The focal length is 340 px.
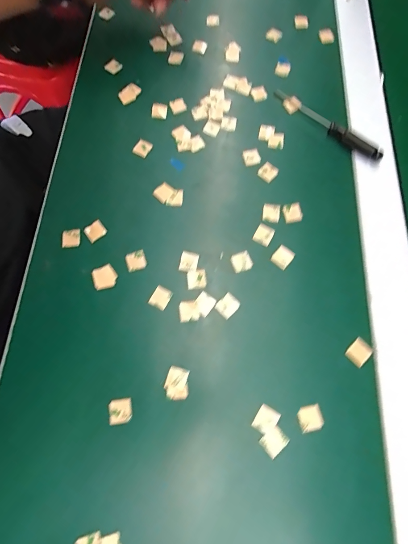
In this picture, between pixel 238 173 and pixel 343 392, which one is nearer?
pixel 343 392

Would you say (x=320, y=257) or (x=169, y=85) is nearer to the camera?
(x=320, y=257)

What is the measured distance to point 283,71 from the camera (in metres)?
0.385

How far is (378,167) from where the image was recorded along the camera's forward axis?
341mm

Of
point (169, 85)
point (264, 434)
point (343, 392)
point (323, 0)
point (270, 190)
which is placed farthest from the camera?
point (323, 0)

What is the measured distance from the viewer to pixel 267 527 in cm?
29.9

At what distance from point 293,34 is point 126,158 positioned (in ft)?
0.887

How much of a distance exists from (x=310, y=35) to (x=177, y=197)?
275 millimetres

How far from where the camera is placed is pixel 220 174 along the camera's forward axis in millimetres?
340

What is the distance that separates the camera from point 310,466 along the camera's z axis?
11.92 inches

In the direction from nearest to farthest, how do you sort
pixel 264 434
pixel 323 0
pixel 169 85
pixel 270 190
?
pixel 264 434 → pixel 270 190 → pixel 169 85 → pixel 323 0

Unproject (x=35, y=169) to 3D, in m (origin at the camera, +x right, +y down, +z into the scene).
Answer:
(-0.230, -0.140, 0.464)

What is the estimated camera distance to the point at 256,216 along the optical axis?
12.65 inches

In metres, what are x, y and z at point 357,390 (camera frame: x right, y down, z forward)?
(0.130, 0.100, 0.287)

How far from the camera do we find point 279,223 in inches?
12.51

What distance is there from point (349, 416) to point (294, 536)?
11.3 cm

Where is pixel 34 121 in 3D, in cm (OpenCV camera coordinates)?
(-25.6, -22.7, 51.1)

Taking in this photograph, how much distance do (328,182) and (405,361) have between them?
0.175 meters

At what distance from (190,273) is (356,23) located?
37.9cm

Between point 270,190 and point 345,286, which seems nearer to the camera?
point 345,286

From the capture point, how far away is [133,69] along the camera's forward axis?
38.2cm

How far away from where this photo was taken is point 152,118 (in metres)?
0.359

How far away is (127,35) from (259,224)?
28.9cm
